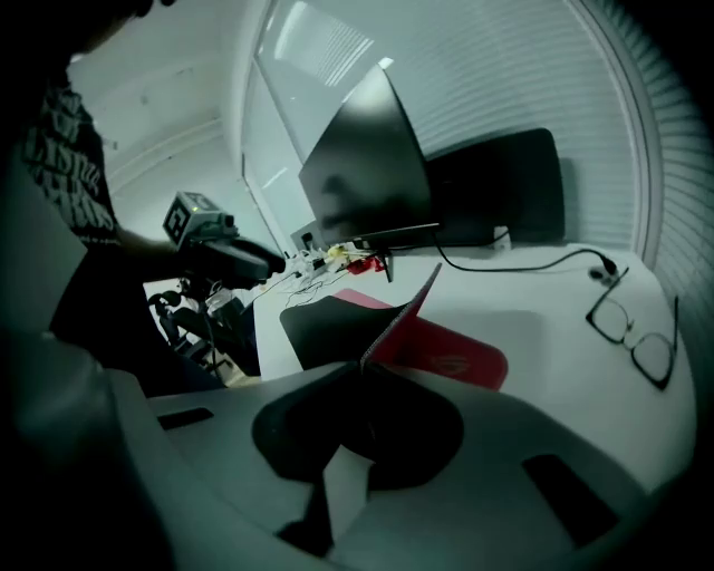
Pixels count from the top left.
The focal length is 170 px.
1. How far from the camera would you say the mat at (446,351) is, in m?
~0.203 m.
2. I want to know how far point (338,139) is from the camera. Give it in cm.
~37.8 cm.
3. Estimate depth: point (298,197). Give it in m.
~1.102 m.
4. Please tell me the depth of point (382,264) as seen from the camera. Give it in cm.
~54.5 cm.
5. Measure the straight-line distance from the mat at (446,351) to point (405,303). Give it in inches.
~5.7 in.
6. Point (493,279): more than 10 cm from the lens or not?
Yes.
